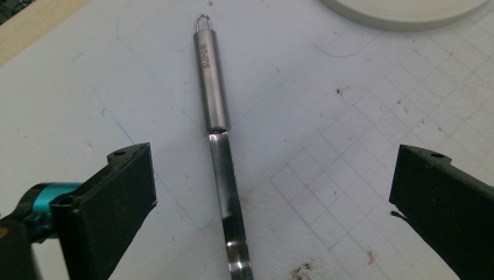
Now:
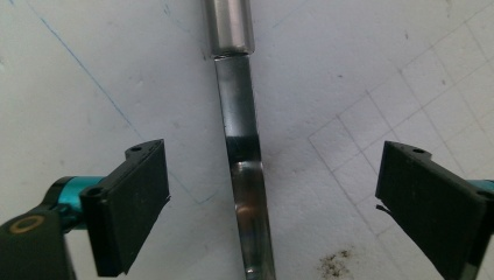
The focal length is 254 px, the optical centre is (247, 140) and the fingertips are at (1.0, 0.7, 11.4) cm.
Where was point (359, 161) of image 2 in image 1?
[306, 193]
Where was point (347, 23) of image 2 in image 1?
[285, 111]
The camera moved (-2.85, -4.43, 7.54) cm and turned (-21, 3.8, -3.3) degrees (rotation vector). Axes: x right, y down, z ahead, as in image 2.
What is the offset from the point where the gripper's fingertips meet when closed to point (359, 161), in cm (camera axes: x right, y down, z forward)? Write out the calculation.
Match in image 1: (306, 193)
Lens distortion: small
Without the rotation = (306, 193) rotated by (21, -3.8, 3.3) degrees = (287, 102)
Parallax in x = 287 − 359 = -72 px
Pixels from centre = 287 − 247 = 40 px
Depth = (focal length × move right − pixels from centre × move ahead) ÷ parallax = (254 × (-2.85) − 40 × 7.54) ÷ (-72) = (-723.9 − 301.6) ÷ (-72) = -1025.5 ÷ (-72) = 14.2 cm
Right of the camera = (x − centre x) × depth ÷ focal length = (359 − 247) × 14.2 ÷ 254 = 6.3 cm
Down from the camera = (y − centre y) × depth ÷ focal length = (161 − 140) × 14.2 ÷ 254 = 1.2 cm
From the fingertips = (right, down, depth) − fingertips = (6.3, 1.2, 14.2) − (1.0, 0.7, 11.4) = (5.3, 0.5, 2.8) cm
Between the fingers? no
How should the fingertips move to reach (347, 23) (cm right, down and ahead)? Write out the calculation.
Match in image 1: (285, 111)
Lens distortion: small
Without the rotation = (285, 111) rotated by (21, -3.8, 3.3) degrees = (276, 11)
Parallax in x = 276 − 347 = -71 px
Pixels from centre = 276 − 247 = 29 px
Depth = (focal length × move right − pixels from centre × move ahead) ÷ parallax = (254 × (-2.85) − 29 × 7.54) ÷ (-71) = (-723.9 − 218.66) ÷ (-71) = -942.56 ÷ (-71) = 13.3 cm
Right of the camera = (x − centre x) × depth ÷ focal length = (347 − 247) × 13.3 ÷ 254 = 5.2 cm
Down from the camera = (y − centre y) × depth ÷ focal length = (23 − 140) × 13.3 ÷ 254 = -6.1 cm
From the fingertips = (right, down, depth) − fingertips = (5.2, -6.1, 13.3) − (1.0, 0.7, 11.4) = (4.2, -6.8, 1.9) cm
Between the fingers? no
